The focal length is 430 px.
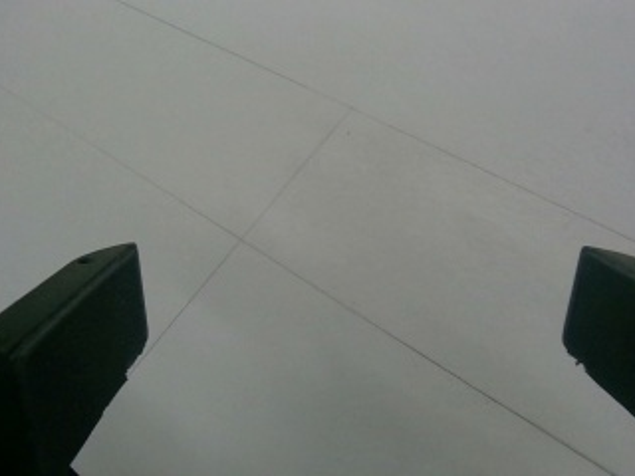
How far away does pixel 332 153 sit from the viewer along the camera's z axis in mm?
217

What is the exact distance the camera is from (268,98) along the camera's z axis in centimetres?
23.6

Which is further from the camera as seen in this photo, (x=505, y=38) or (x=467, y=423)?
(x=505, y=38)

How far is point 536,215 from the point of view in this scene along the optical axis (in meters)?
0.195

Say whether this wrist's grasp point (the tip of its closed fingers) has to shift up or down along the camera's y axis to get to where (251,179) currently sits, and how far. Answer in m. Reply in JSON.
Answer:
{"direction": "up", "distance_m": 0.035}

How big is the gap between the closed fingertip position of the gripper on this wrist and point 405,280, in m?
0.080

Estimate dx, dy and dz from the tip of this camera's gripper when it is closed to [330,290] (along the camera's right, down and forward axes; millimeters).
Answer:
(-2, 16, 73)

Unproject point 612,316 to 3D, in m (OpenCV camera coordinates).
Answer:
(0.056, 0.015, 0.083)

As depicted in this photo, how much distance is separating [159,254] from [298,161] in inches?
3.16

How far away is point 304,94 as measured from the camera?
9.29 inches

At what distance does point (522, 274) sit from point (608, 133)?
0.302 ft

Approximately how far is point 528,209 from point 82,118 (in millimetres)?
237

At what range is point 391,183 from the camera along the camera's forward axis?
0.207 meters

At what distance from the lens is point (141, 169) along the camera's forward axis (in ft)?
0.722

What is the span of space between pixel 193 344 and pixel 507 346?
4.99 inches

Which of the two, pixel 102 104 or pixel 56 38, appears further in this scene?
pixel 56 38

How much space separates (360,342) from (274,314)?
37 millimetres

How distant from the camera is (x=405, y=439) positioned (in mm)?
158

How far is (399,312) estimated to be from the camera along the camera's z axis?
0.179 m

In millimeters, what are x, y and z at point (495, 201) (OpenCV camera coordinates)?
(82, -17, 200)

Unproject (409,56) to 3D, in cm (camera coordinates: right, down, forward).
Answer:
(5.2, -10.3, 24.4)

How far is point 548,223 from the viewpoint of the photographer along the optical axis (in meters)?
0.193

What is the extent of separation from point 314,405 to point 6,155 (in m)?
0.209

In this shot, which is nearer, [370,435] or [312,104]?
[370,435]

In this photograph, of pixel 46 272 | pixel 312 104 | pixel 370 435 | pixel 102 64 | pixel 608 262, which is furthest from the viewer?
pixel 102 64

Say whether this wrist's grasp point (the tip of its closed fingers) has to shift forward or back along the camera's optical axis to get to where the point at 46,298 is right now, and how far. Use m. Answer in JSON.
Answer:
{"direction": "back", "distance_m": 0.045}

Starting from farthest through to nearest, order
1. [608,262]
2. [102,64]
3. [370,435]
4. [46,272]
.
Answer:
[102,64], [46,272], [370,435], [608,262]
